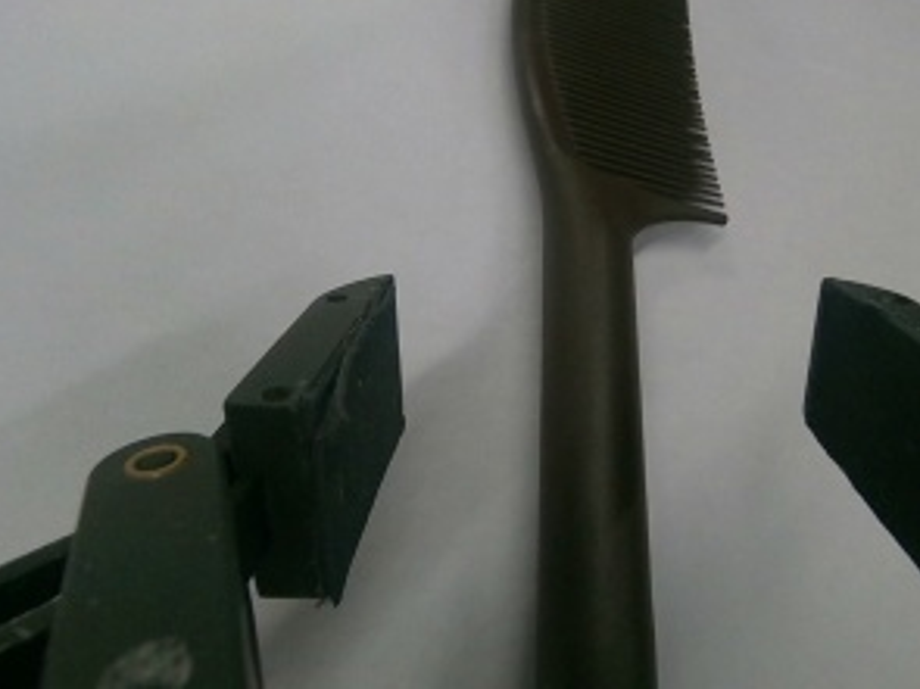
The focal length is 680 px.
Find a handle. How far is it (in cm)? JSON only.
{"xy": [594, 590], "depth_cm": 10.6}
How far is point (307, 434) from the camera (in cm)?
6.6
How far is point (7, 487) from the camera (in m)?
0.106
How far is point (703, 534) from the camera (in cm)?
13.4
